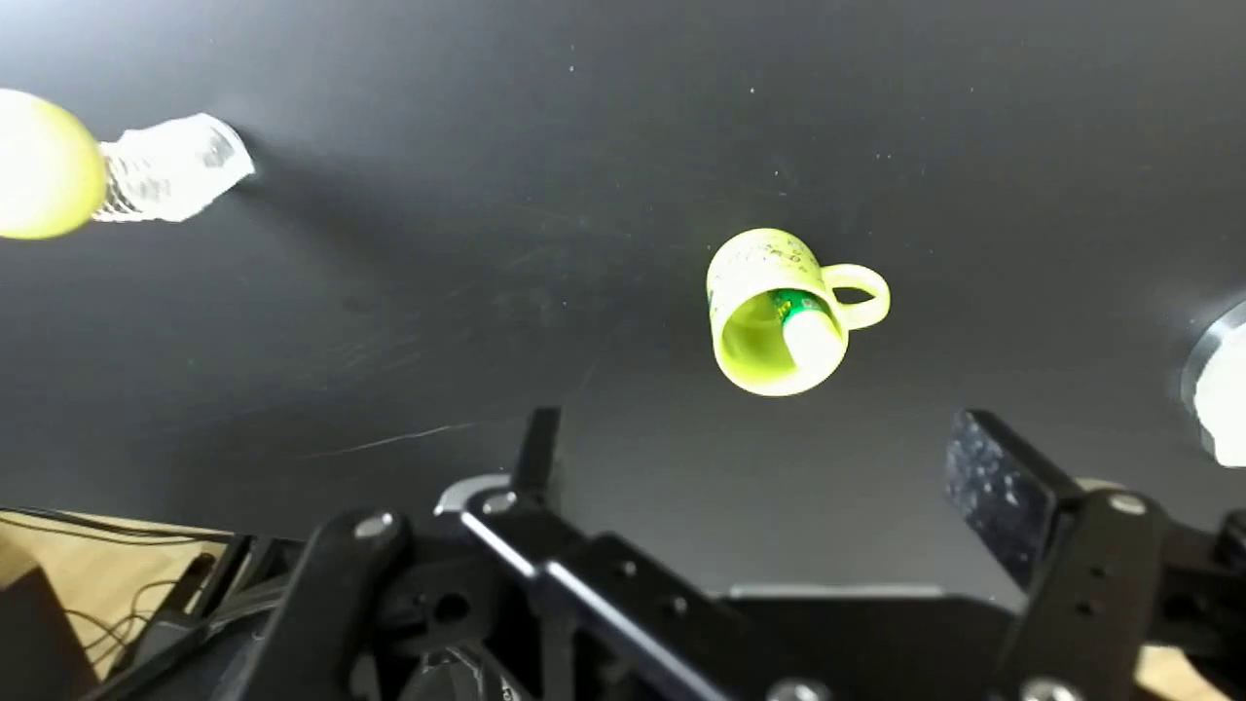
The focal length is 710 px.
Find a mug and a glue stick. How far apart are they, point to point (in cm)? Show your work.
Mug: pixel (759, 259), depth: about 48.3 cm
Glue stick: pixel (815, 338), depth: about 44.5 cm
Difference across the image: about 6.1 cm
Depth difference = 48.3 - 44.5 = 3.8 cm
Straight-line distance = sqrt(difference across the image^2 + depth difference^2) = sqrt(6.1^2 + 3.8^2) = 7.2 cm
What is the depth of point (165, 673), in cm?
86.4
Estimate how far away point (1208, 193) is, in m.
0.509
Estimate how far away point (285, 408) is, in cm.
62.7
